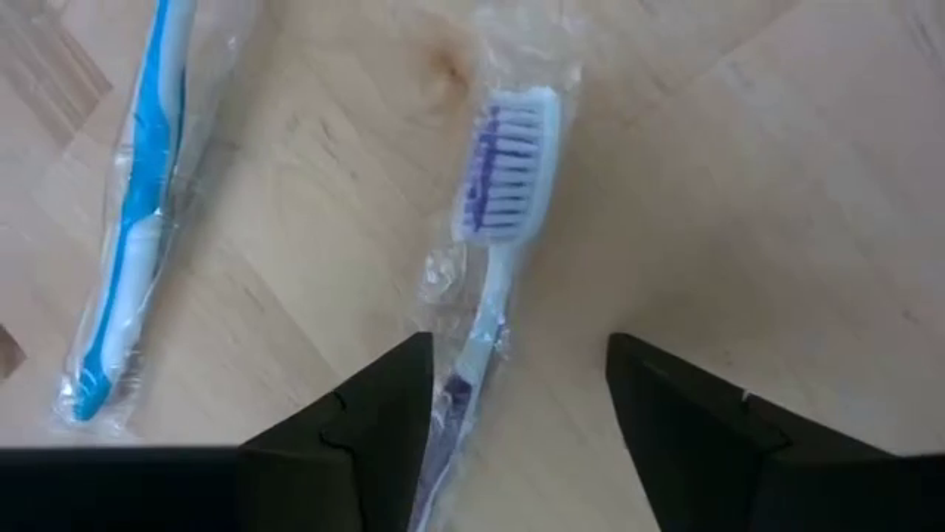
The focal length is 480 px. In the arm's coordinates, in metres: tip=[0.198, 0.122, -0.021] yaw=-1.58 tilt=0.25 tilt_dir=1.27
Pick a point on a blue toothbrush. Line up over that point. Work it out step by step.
Blue toothbrush: at (126, 253)
Going straight down, the gripper lands at: (520, 349)
Gap right in the image ≈ -0.088 m
Gap up in the image ≈ 0.021 m
Image right, in the arm's axes = (cos(yaw), sin(yaw)) = (cos(-1.58), sin(-1.58)) = (-0.009, -1.000)
Image up, in the arm's axes = (-sin(yaw), cos(yaw)) = (1.000, -0.009)
Move = gap right × image right + gap up × image up = -0.088 × (-0.009, -1.000) + 0.021 × (1.000, -0.009) = (0.022, 0.088) m
New position = tip + move = (0.198, 0.122) + (0.022, 0.088) = (0.220, 0.210) m
Length of the move = √(0.022² + 0.088²) = 0.091 m
Lined up already (within 0.02 m)? 0.091 ≥ 0.02, so no
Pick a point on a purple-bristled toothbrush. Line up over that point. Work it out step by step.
Purple-bristled toothbrush: at (499, 271)
Going straight down, the gripper lands at: (520, 349)
Gap right in the image ≈ -0.002 m
Gap up in the image ≈ 0.022 m
Image right, in the arm's axes = (cos(yaw), sin(yaw)) = (cos(-1.58), sin(-1.58)) = (-0.009, -1.000)
Image up, in the arm's axes = (-sin(yaw), cos(yaw)) = (1.000, -0.009)
Move = gap right × image right + gap up × image up = -0.002 × (-0.009, -1.000) + 0.022 × (1.000, -0.009) = (0.022, 0.002) m
New position = tip + move = (0.198, 0.122) + (0.022, 0.002) = (0.220, 0.124) m
Length of the move = √(0.022² + 0.002²) = 0.022 m
Lined up already (within 0.02 m)? 0.022 ≥ 0.02, so no
